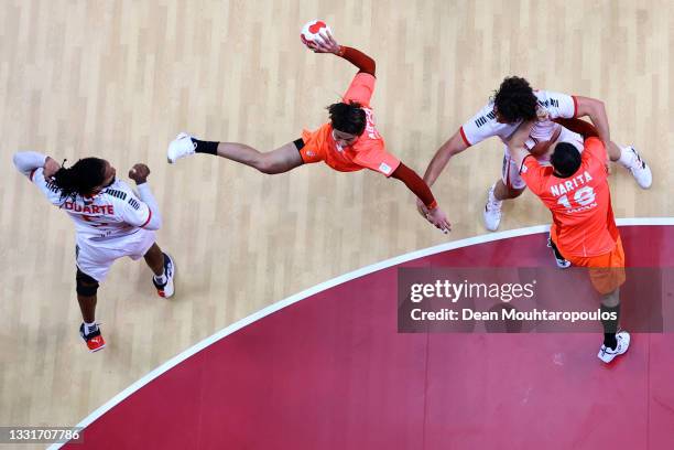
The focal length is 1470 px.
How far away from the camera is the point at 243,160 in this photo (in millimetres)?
10289

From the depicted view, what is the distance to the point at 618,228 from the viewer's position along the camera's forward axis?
1091 centimetres

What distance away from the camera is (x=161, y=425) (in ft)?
34.8

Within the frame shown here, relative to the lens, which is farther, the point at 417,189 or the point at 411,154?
the point at 411,154

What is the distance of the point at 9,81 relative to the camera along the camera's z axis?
11953 millimetres

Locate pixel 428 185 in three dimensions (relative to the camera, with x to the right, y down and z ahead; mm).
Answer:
(608, -259, 9719)

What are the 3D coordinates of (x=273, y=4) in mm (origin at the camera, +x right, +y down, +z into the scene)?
(-522, -1811, 12109)

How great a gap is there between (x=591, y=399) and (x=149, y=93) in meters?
4.32

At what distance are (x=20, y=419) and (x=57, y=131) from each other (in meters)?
2.40

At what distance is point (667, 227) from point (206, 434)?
3692 mm

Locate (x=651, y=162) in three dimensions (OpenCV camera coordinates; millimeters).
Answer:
(2390, -473, 11164)

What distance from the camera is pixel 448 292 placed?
11.0 m

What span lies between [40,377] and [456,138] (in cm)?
365

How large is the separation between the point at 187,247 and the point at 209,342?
86cm

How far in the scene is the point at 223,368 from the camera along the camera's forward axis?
10.8 m

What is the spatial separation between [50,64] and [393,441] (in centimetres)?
429

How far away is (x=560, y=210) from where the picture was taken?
351 inches

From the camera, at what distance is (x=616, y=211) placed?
1099 cm

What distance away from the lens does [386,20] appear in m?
11.9

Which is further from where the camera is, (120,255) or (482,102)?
(482,102)
